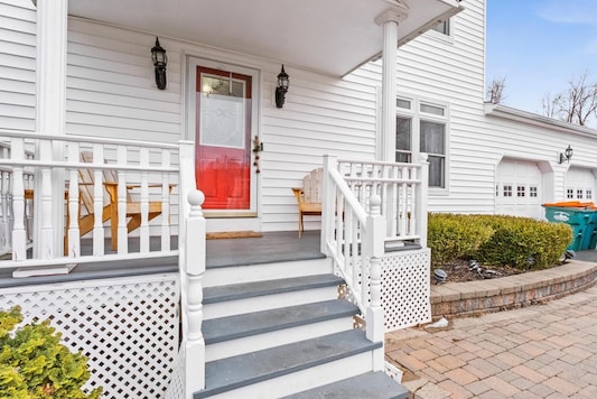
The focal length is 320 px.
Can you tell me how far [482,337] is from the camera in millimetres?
2904

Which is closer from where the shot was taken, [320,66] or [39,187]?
[39,187]

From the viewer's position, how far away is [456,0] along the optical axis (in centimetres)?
319

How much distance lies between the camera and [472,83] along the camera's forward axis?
6665mm

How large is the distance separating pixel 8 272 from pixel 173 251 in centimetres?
103

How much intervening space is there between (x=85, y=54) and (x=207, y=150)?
1.62 m

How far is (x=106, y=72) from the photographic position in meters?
3.73

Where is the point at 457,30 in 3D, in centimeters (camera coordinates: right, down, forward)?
(337, -357, 656)

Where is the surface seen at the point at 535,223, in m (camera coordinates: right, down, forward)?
(3.61, 0.36, 4.69)

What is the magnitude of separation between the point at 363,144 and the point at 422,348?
11.2ft

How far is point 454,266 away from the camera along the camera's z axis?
4.49 meters

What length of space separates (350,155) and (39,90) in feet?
13.1

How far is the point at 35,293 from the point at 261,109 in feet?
10.5

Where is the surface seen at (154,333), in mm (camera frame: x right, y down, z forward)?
(-996, 927, 2300)

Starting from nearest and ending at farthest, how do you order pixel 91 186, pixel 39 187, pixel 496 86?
pixel 39 187, pixel 91 186, pixel 496 86

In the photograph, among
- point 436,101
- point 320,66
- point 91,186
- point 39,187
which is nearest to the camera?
point 39,187

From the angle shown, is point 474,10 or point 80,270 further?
point 474,10

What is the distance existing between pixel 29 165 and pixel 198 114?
2348mm

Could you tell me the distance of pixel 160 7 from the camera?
3318 mm

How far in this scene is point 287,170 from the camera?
15.4 feet

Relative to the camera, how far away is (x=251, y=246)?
3270 millimetres

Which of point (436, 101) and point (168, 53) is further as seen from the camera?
point (436, 101)

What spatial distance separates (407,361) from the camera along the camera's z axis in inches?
99.8
